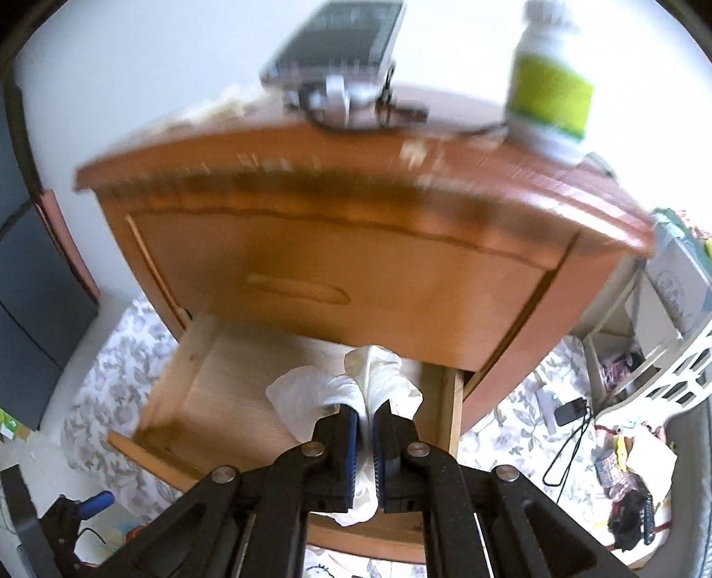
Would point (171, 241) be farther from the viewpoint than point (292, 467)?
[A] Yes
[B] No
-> A
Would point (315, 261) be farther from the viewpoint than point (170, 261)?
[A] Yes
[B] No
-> B
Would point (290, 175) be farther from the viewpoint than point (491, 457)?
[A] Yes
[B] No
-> B
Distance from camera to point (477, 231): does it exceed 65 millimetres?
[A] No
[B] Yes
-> B
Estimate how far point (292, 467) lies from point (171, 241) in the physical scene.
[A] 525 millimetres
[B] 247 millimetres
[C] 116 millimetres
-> B
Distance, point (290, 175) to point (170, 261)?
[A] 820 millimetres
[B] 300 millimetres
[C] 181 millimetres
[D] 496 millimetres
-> C
